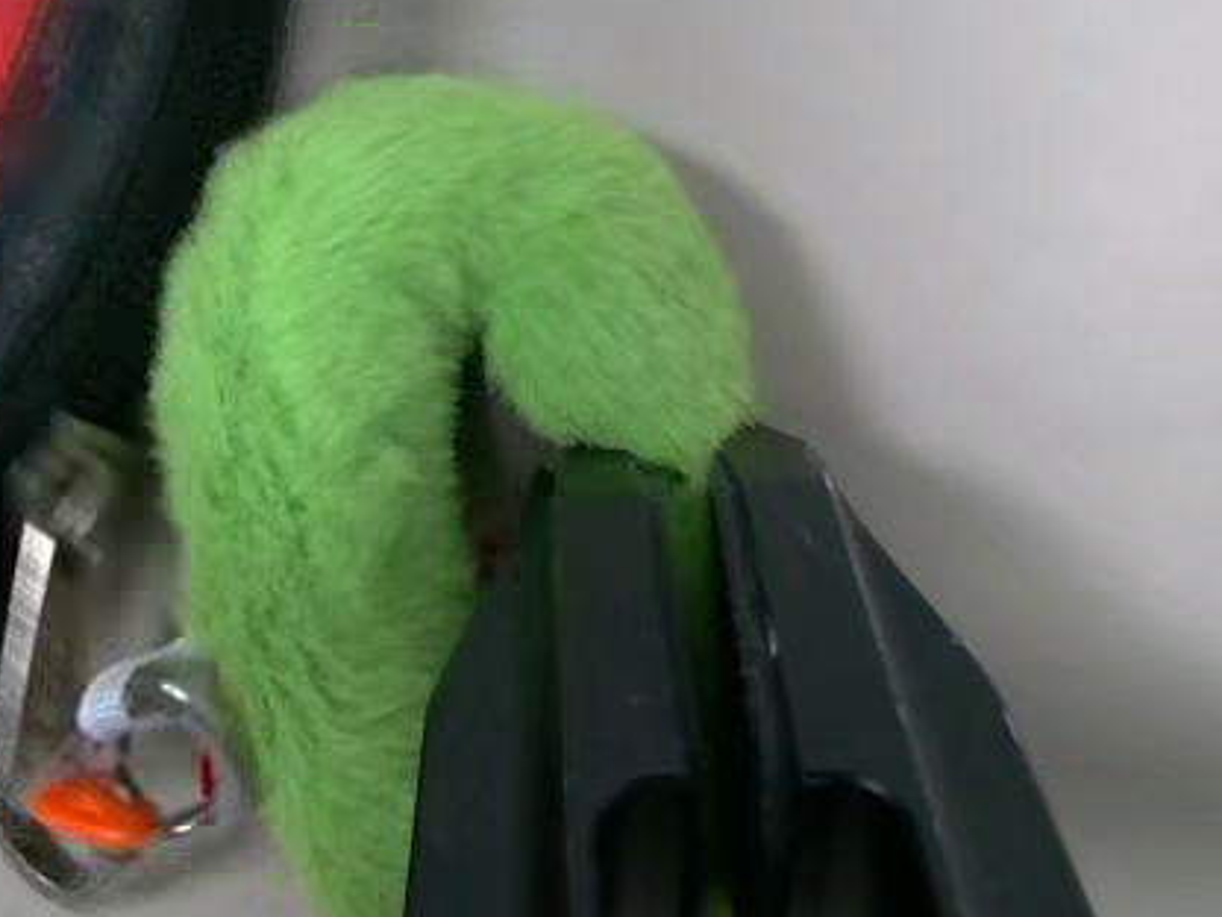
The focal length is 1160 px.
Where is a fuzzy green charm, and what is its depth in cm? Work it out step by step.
Location: (406, 224)
Edges: (224, 677), (618, 127)
Size in the image = sqrt((618 - 224)^2 + (677 - 127)^2) = 677 px
Physical size ≈ 5.3 cm
Depth = focal length * physical size / size in the image = 1160 * 5.3 / 677 = 9.1 cm
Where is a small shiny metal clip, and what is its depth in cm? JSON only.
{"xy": [69, 803], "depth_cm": 9.6}
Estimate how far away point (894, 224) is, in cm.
11.4
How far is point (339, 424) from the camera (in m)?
0.086
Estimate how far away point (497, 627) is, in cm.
7.1
